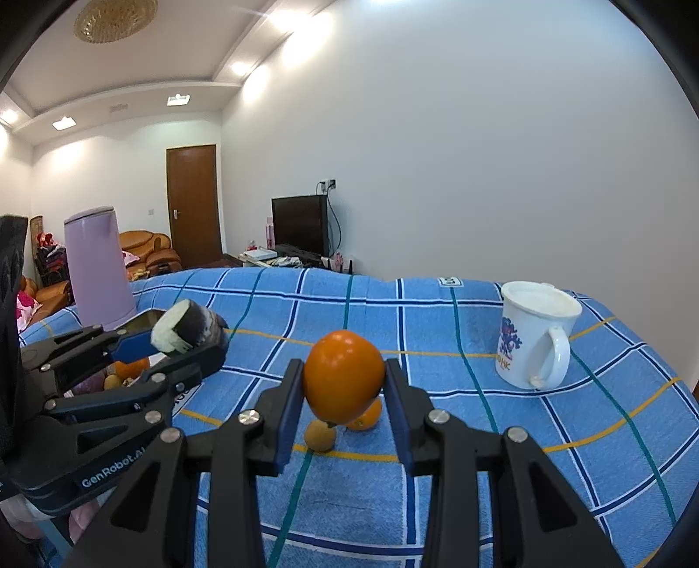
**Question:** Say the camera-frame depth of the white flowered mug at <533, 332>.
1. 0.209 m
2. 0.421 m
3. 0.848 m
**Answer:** 1.

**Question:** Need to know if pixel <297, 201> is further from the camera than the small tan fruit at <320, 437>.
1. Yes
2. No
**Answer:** 1.

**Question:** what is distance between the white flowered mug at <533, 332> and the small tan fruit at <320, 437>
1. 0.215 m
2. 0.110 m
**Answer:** 1.

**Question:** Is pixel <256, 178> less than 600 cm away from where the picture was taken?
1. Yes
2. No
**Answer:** 1.

